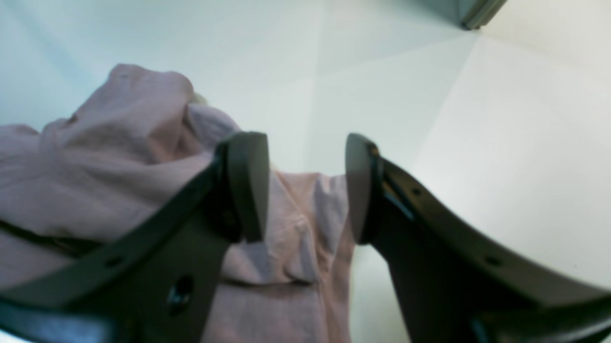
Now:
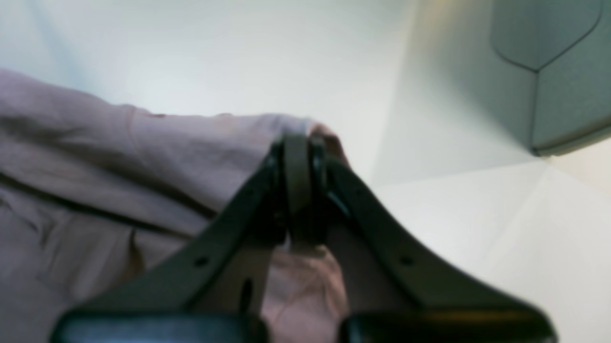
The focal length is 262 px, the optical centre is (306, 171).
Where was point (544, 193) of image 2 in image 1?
[479, 58]
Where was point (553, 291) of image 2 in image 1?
[502, 133]
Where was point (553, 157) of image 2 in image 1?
[481, 27]
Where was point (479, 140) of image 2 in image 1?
[412, 23]
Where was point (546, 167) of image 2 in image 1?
[476, 39]
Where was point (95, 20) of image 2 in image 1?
out of view
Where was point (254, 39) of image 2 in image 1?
out of view
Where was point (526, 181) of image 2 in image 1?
[461, 51]
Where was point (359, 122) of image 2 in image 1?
[299, 20]
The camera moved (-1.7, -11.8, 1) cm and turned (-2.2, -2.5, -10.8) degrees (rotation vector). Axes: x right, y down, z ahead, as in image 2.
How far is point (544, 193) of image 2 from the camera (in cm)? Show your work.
Same point in image 1: (479, 58)
Lens distortion: small
With the camera's turn undone = (479, 58) rotated by (2.2, 2.5, 10.8) degrees = (519, 79)
Disparity in y = 79 − 193 = -114 px
Pixels from centre = 79 − 171 = -92 px
Depth = (focal length × move down − pixels from centre × move ahead) ÷ disparity = (262 × (-11.8) − (-92) × 1) ÷ (-114) = (-3091.6 − (-92)) ÷ (-114) = -2999.6 ÷ (-114) = 26.3 cm
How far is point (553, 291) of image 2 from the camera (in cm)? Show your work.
Same point in image 1: (502, 133)
Lens distortion: small
With the camera's turn undone = (502, 133) rotated by (2.2, 2.5, 10.8) degrees = (526, 161)
Disparity in y = 161 − 291 = -130 px
Pixels from centre = 161 − 171 = -10 px
Depth = (focal length × move down − pixels from centre × move ahead) ÷ disparity = (262 × (-11.8) − (-10) × 1) ÷ (-130) = (-3091.6 − (-10)) ÷ (-130) = -3081.6 ÷ (-130) = 23.7 cm
